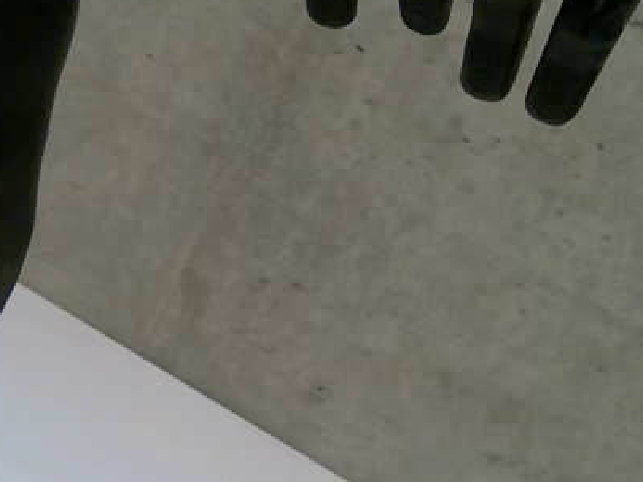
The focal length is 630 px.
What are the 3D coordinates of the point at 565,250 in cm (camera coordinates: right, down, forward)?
(25.0, 1.0, 64.8)

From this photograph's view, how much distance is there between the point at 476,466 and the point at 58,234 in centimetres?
55.2

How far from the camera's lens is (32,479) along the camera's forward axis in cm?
46.5

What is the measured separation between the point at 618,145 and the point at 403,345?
299 mm

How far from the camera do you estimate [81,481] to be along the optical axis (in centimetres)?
48.9

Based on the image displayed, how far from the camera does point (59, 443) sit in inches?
20.45

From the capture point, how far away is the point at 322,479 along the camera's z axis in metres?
0.679

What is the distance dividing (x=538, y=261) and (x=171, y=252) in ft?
1.328

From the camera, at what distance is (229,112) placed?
70.0cm

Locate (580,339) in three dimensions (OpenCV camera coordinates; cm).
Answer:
(26.7, 10.2, 65.1)

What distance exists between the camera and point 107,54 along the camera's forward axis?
720 millimetres

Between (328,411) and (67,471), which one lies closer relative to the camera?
(67,471)

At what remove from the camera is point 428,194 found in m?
0.668

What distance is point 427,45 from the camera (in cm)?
65.7

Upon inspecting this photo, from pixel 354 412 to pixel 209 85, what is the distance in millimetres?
401

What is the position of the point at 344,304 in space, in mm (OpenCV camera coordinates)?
(25, 70, 692)

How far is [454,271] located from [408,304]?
0.061 metres

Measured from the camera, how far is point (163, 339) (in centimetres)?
73.3

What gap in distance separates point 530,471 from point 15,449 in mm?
508
